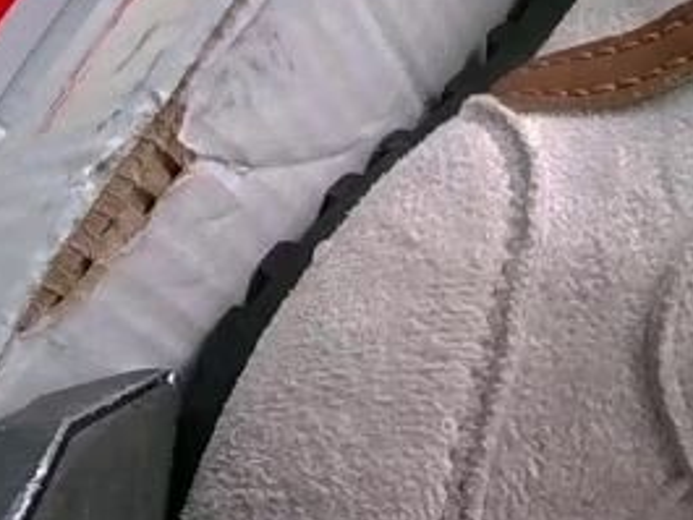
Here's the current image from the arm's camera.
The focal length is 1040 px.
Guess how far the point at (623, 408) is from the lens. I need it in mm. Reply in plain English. From where the picture was taken, the point at (623, 408) is about 93 mm away.
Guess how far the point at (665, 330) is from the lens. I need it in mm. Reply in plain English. From where the picture was taken, the point at (665, 330) is about 93 mm away.
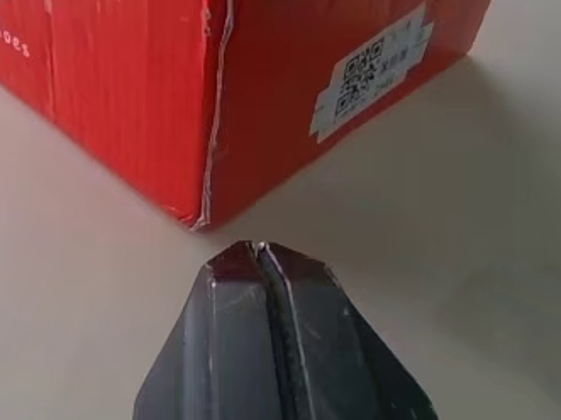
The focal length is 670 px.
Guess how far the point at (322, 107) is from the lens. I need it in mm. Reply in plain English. From where the picture was taken, the point at (322, 107) is about 165 mm away.
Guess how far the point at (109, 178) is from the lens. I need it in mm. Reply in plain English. From where the picture was taken, the point at (109, 178) is about 167 mm away.
